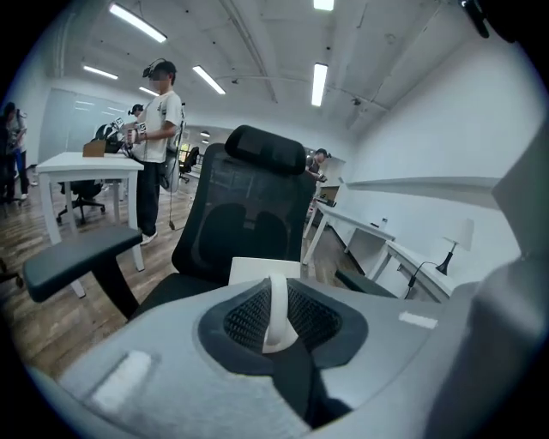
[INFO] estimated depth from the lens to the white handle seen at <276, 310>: 10 cm.
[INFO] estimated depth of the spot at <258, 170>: 52 cm.
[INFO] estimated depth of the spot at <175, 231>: 126 cm.
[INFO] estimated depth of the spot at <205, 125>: 352 cm.
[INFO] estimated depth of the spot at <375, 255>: 148 cm.
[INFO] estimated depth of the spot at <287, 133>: 350 cm.
